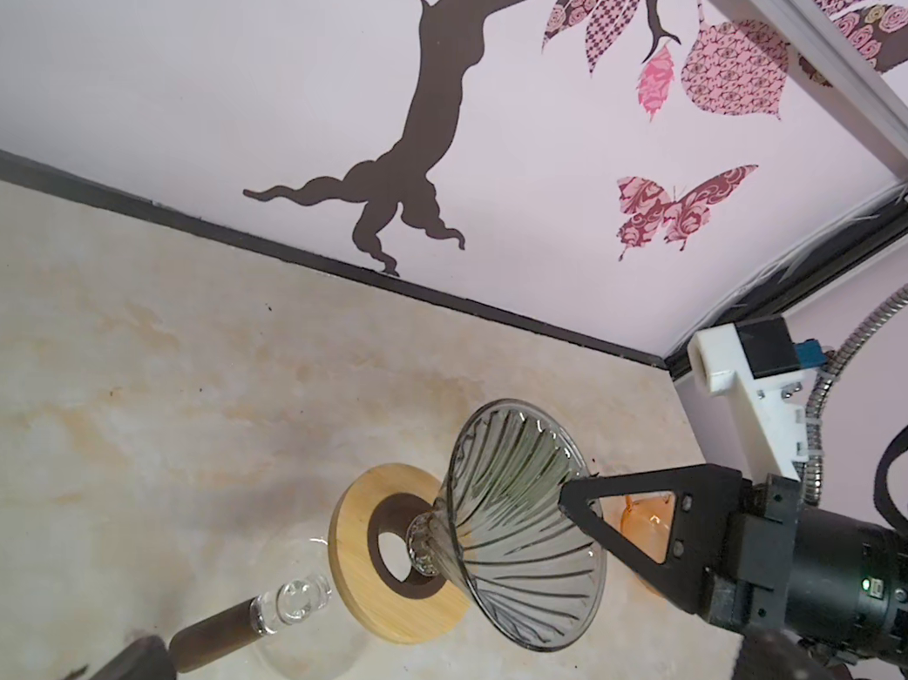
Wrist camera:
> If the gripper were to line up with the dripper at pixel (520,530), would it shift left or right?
Looks like right.
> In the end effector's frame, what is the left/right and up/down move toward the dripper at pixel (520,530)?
The gripper should go 0.040 meters right and 0.142 meters down.
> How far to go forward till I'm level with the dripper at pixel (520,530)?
0.178 meters forward.
